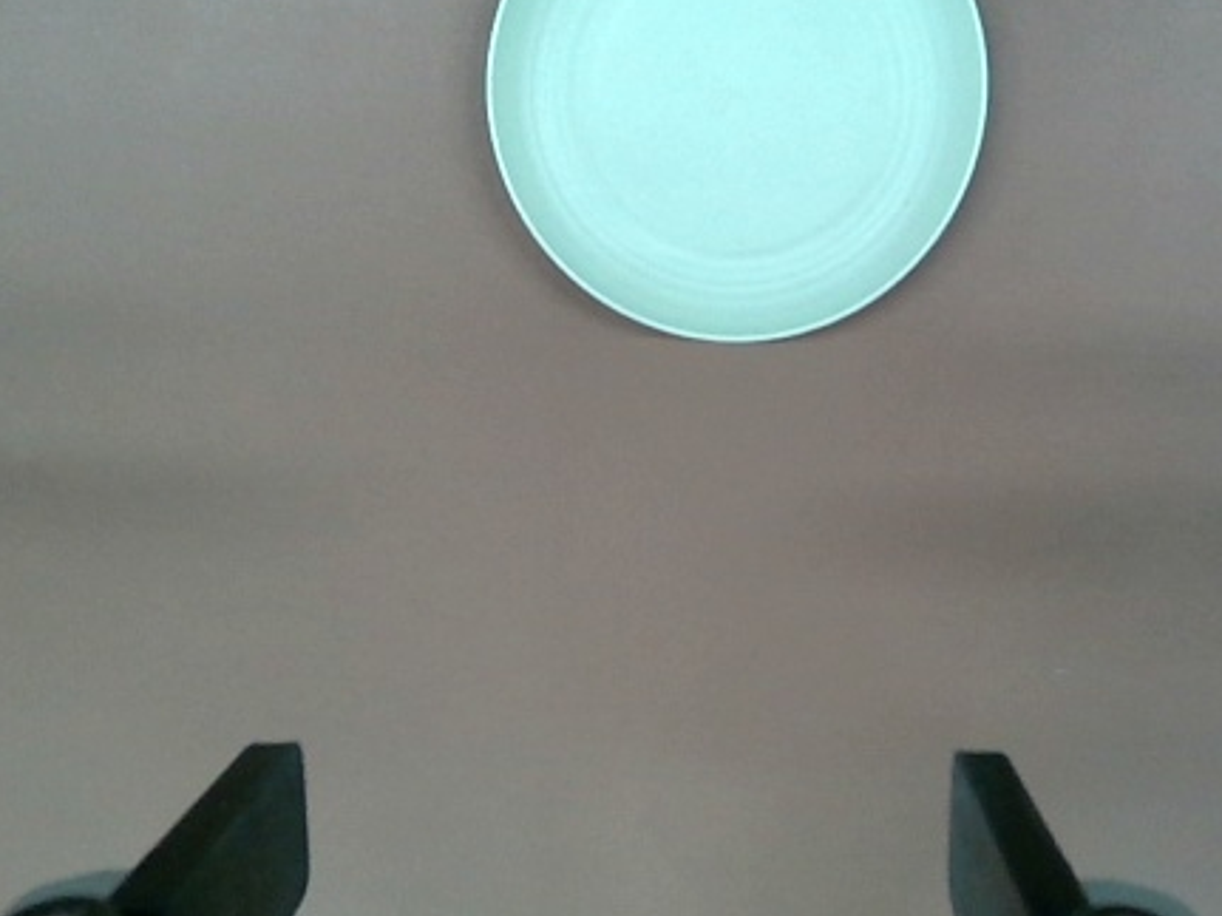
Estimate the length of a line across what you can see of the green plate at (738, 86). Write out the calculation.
Real size: about 22.5 cm
Edges: (486, 85), (988, 85)
Size in the image = 988 - 486 = 502 px
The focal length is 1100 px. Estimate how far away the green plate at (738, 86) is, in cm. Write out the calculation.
Depth = focal length * real size / size in the image = 1100 * 22.5 / 502 = 49.3 cm
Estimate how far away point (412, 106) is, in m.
0.521
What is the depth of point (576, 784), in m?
0.607
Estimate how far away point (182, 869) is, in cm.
11.7
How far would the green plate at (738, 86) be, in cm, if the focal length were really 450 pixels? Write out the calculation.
Depth = focal length * real size / size in the image = 450 * 22.5 / 502 = 20.2 cm
